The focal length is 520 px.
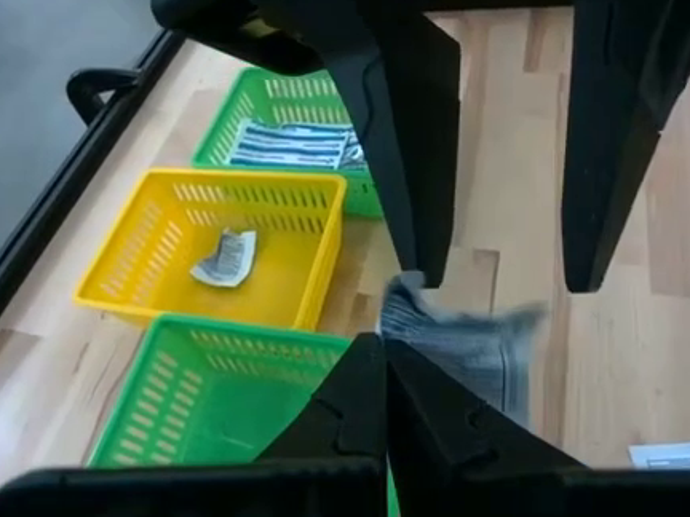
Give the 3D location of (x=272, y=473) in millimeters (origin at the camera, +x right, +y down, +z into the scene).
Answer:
(-5, 15, 36)

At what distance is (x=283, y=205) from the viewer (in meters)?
0.40

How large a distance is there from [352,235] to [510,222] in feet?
0.42

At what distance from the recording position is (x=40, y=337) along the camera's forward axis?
1.382 ft

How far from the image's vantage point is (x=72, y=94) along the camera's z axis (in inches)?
22.16

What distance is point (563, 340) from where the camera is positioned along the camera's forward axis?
34.8cm

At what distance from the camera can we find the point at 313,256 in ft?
1.30

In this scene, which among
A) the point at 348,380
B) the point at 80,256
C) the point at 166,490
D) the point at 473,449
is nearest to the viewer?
the point at 166,490

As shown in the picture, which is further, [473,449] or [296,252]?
[296,252]

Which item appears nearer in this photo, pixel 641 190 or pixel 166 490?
pixel 166 490

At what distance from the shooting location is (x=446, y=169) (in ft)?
0.43

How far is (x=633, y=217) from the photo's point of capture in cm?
40.0

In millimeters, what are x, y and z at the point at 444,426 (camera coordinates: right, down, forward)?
(13, 23, 69)

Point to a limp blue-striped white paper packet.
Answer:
(457, 329)

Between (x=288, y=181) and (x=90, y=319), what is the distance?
0.20 meters

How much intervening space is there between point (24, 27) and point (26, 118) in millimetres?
982

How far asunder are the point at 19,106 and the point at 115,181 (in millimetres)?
2376

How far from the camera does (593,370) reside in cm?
33.1
